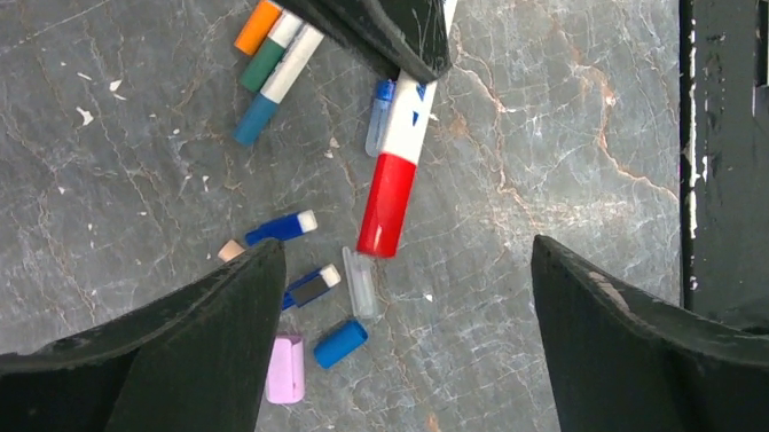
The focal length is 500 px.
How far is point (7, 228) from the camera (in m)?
0.289
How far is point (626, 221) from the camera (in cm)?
30.5
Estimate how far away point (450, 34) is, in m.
0.286
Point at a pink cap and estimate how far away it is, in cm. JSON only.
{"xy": [285, 368], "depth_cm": 29.2}
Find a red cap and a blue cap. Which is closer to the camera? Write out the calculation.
Red cap: pixel (390, 190), depth ≈ 14.8 cm
Blue cap: pixel (350, 337), depth ≈ 29.6 cm
Comparison: 14.8 < 29.6
Closer: red cap
